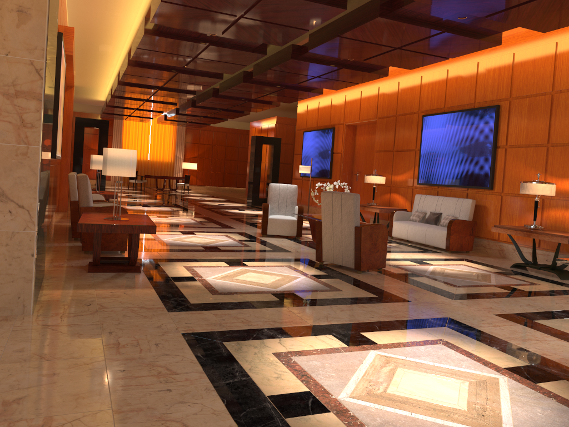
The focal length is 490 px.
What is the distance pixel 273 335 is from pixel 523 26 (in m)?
5.43

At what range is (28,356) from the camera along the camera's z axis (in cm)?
275

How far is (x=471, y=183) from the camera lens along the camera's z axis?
350 inches

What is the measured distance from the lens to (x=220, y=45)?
28.2ft

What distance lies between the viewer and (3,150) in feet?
11.1

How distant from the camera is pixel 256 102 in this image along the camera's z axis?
49.2 ft

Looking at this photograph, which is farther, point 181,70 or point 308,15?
point 181,70

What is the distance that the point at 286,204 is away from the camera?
9.23m

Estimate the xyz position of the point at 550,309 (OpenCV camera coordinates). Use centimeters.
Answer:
(257, 112, 475)

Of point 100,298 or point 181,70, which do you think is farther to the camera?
point 181,70

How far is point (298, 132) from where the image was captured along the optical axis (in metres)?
16.1

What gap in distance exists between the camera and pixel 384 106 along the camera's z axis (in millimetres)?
11655

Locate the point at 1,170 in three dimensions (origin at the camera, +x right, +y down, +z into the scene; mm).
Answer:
(-1938, -160, 3376)

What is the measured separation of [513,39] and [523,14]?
2.49 metres

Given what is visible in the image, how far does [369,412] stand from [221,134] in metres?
27.2

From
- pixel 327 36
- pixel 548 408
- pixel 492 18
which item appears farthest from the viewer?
pixel 327 36

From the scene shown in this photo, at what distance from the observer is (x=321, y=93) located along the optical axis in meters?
12.6

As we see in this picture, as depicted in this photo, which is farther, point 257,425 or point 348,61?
point 348,61

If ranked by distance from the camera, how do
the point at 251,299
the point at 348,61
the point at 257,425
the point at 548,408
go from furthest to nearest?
the point at 348,61, the point at 251,299, the point at 548,408, the point at 257,425

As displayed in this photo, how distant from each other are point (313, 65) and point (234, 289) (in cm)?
595

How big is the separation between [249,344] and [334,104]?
37.5 feet

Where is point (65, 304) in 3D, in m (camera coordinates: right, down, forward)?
(-1.69, 0.86, 3.81)

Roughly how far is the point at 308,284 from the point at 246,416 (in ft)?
9.61
